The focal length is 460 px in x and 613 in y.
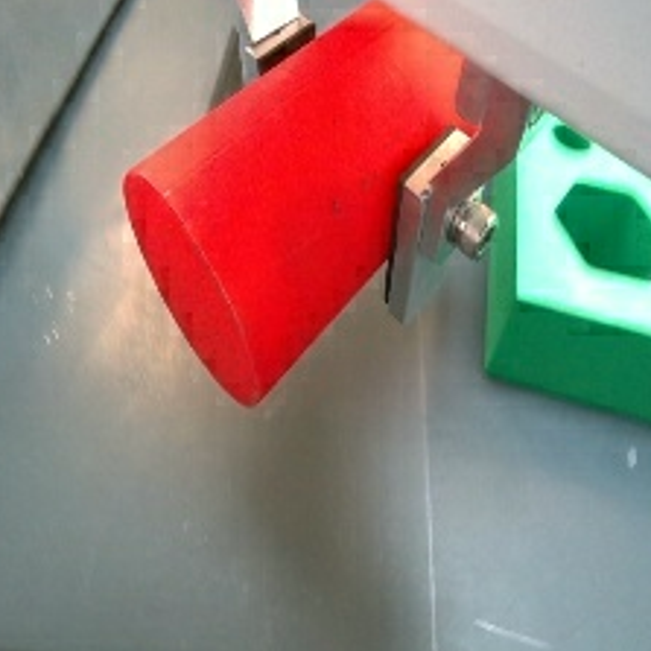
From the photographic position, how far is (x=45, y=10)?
12.90 inches

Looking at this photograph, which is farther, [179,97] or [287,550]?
[179,97]

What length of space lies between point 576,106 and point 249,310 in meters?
0.07

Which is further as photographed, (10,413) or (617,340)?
(10,413)

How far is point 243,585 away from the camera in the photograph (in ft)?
0.61

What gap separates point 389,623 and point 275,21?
6.79 inches

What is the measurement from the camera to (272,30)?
14.6cm

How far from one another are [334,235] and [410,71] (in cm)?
4.7

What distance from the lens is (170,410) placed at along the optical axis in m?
0.22

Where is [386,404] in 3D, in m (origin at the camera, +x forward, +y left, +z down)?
(0.226, -0.030, 0.029)

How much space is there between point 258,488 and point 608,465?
16.4cm

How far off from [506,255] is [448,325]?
42 millimetres

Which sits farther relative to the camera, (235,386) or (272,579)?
(272,579)

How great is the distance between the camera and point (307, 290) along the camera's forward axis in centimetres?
11.5

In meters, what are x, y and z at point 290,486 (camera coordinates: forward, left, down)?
(0.207, 0.016, 0.054)

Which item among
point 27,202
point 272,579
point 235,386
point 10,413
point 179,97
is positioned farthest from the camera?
point 179,97

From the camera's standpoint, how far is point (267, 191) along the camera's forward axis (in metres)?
0.11

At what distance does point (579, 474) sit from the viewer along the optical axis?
0.695 ft

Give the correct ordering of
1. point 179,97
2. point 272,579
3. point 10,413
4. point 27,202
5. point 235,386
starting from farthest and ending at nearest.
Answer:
1. point 179,97
2. point 27,202
3. point 10,413
4. point 272,579
5. point 235,386

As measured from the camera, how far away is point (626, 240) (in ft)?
0.77

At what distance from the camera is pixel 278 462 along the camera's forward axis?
8.33 inches

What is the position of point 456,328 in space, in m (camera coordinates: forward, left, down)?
(0.248, -0.071, 0.001)

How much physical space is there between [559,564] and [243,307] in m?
0.17
